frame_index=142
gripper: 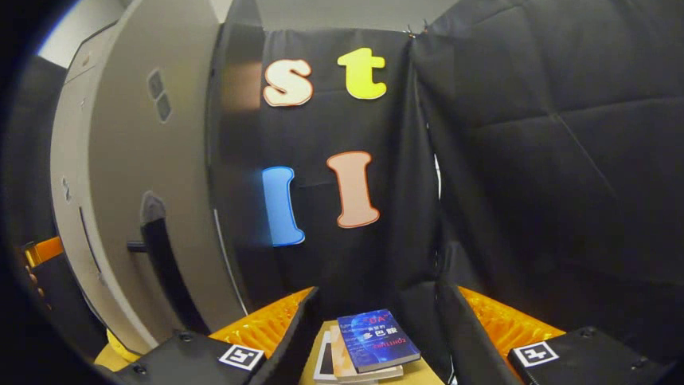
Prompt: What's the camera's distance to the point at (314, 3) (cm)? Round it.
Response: 89 centimetres

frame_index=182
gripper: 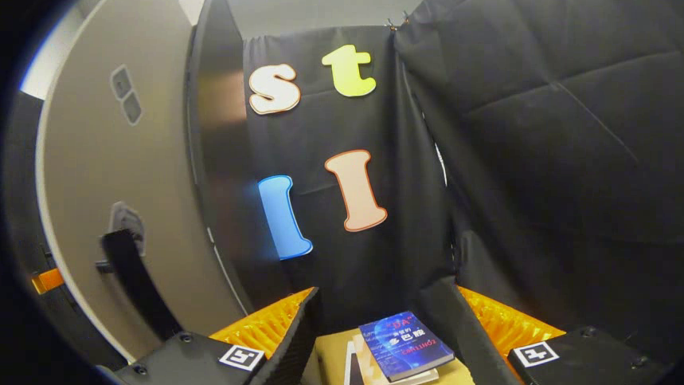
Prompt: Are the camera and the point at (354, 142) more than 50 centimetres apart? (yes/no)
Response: Yes

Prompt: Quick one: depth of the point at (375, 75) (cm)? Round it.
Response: 93 centimetres

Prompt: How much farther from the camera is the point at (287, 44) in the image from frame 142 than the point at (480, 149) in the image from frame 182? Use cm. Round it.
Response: 23 centimetres

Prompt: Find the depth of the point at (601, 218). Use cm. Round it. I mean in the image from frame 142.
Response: 30 centimetres

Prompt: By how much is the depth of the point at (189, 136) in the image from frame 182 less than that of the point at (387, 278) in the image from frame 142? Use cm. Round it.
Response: 71 centimetres

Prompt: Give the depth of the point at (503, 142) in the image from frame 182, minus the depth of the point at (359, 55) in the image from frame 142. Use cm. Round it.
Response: -40 centimetres

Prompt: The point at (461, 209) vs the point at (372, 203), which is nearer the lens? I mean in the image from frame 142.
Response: The point at (461, 209)

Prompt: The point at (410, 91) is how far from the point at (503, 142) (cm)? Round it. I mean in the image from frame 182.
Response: 51 centimetres

